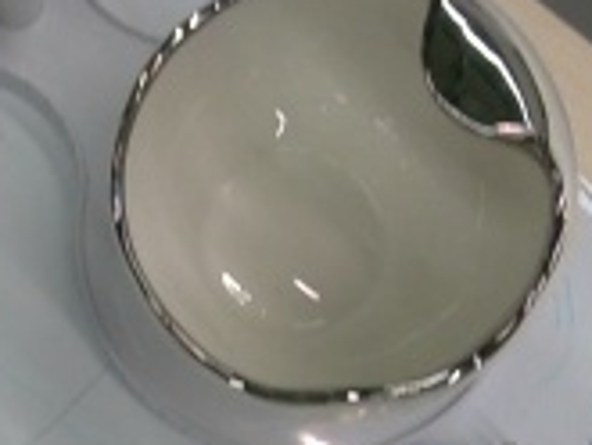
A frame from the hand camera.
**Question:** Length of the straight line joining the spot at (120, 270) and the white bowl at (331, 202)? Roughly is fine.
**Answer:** The estimated distance from the white bowl at (331, 202) to the spot at (120, 270) is 0.08 m.

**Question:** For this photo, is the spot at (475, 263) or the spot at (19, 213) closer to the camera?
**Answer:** Comparing how far the spot at (475, 263) and the spot at (19, 213) are from the camera, the nearer is the spot at (475, 263).

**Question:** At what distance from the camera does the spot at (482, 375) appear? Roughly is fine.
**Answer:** The spot at (482, 375) has a depth from the camera of 0.31 m.

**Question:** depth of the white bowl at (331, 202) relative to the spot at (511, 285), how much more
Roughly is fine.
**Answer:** The distance from the camera to the white bowl at (331, 202) exceeds that to the spot at (511, 285) by 0.08 m.

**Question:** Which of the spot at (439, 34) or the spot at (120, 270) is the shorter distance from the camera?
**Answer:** Comparing how far the spot at (439, 34) and the spot at (120, 270) are from the camera, the nearer is the spot at (439, 34).

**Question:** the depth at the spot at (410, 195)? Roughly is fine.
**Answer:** Relative to the camera, the spot at (410, 195) sits at a depth of 0.28 m.

